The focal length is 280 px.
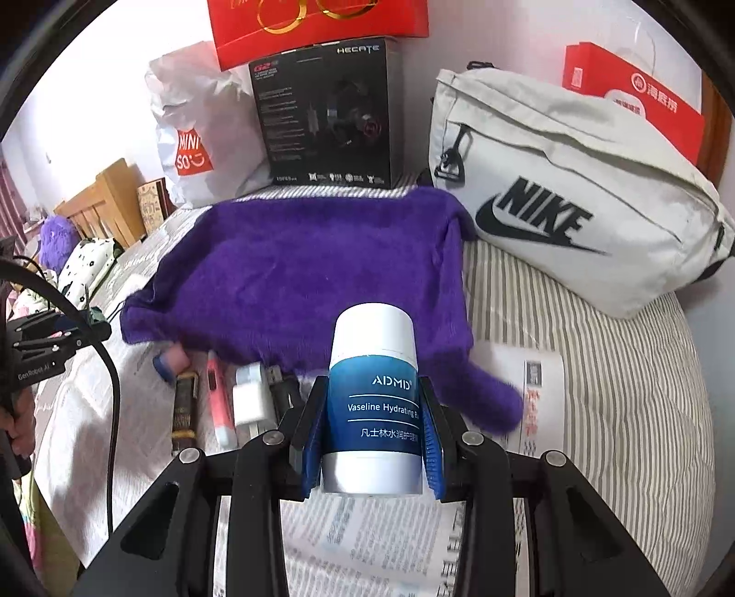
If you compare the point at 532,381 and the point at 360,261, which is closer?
the point at 532,381

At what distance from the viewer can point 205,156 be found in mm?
329

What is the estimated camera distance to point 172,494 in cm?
4.7

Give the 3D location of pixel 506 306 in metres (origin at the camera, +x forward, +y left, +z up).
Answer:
(0.243, -0.123, 0.005)

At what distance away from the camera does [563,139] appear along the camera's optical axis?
0.609 ft

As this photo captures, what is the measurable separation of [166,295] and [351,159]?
0.313 m

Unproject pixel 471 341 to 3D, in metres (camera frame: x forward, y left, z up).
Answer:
(0.179, -0.065, -0.019)

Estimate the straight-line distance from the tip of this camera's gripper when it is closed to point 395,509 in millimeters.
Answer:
88

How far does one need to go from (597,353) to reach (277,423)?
0.913ft

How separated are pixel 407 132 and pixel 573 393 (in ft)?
1.415

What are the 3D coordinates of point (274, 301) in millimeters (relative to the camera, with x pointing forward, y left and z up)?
(257, 94, 10)

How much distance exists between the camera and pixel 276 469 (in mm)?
64

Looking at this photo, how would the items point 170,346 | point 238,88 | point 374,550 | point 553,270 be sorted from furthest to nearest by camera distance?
point 238,88 > point 553,270 > point 170,346 > point 374,550

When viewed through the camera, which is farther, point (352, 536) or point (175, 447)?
point (175, 447)

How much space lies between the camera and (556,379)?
0.592 feet

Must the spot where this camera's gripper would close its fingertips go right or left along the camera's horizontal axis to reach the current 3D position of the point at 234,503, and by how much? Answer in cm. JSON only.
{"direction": "left", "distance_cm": 3.3}

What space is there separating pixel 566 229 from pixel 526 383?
148 millimetres

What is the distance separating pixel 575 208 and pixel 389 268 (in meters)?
0.191

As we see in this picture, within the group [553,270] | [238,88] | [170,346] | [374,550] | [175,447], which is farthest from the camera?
[238,88]

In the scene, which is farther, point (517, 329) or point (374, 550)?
point (517, 329)

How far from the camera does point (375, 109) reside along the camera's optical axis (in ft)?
0.996

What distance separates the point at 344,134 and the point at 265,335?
12.23 inches

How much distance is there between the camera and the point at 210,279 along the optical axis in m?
0.287

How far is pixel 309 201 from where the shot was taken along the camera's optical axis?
32.3 cm

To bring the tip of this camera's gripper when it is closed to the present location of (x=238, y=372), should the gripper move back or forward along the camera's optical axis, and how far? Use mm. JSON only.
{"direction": "forward", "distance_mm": 63}

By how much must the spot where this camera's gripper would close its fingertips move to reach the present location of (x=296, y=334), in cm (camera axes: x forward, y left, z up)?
(10.2, 6.6, 1.8)

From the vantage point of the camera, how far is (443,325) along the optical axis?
19.7 cm
